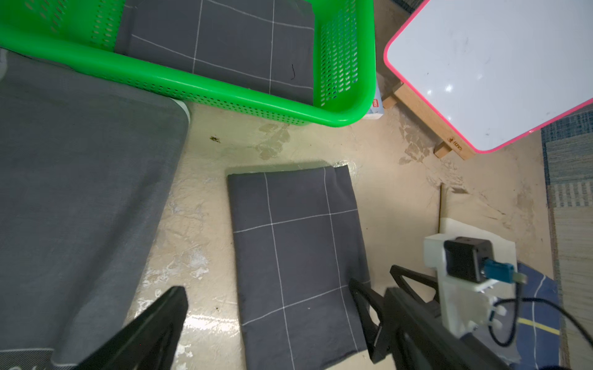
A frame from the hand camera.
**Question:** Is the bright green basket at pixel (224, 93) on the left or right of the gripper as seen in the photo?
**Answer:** left

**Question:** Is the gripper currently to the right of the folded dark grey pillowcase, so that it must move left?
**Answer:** no

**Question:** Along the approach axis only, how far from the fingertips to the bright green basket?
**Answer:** about 14.0 cm

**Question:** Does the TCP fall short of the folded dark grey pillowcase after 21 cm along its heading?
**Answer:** no

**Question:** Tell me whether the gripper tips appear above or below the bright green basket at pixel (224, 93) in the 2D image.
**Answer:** below

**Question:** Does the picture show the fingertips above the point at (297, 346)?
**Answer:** yes

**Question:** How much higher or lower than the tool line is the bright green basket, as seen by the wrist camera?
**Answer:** up 6.9 cm

